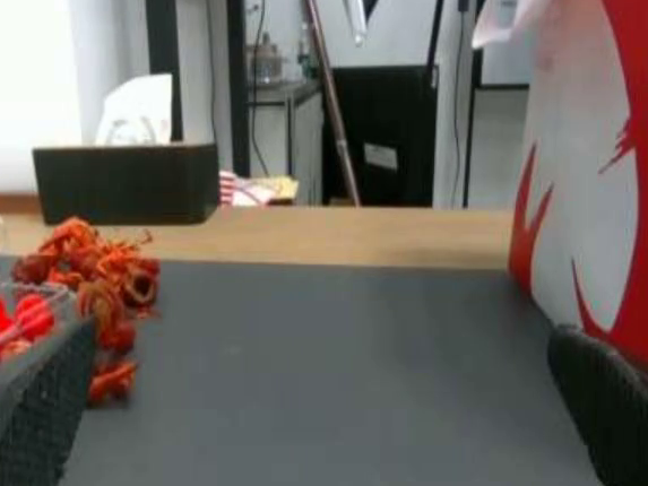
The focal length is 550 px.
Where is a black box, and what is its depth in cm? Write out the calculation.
Location: (96, 183)
Opposite edges: (38, 188), (218, 182)
Apparent span = sqrt((218 - 38)^2 + (188 - 182)^2) = 180 px
Physical span ≈ 24.4 cm
Depth = focal length * physical span / apparent span = 550 * 24.4 / 180 = 74.6 cm
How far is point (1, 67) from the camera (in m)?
0.815
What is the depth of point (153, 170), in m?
0.723
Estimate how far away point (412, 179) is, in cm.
255.7
